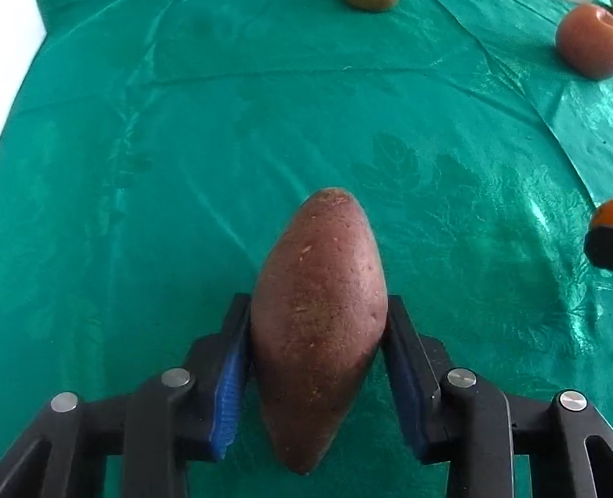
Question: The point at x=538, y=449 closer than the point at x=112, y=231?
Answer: yes

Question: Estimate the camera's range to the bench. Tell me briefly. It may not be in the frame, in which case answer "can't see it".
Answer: can't see it

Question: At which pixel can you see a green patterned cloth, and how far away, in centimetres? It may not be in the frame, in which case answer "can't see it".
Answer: x=259, y=106, 18.4 cm

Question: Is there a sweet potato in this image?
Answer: yes

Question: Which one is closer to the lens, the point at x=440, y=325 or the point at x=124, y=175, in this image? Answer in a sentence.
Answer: Between the point at x=440, y=325 and the point at x=124, y=175, the one closer to the camera is the point at x=440, y=325.

